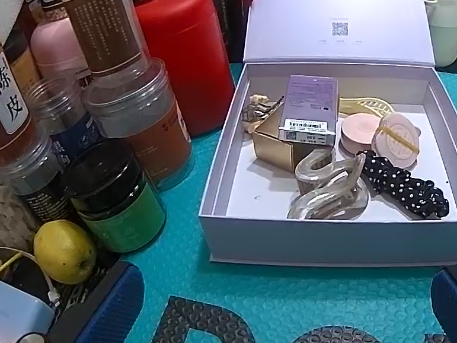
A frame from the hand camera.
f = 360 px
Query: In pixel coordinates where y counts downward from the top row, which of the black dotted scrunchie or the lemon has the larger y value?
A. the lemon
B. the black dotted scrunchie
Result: A. the lemon
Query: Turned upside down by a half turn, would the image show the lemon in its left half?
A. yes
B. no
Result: B. no
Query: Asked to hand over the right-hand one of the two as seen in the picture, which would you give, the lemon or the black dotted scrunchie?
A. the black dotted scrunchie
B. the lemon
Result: A. the black dotted scrunchie
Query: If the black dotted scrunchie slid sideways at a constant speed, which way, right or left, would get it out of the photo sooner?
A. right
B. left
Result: A. right
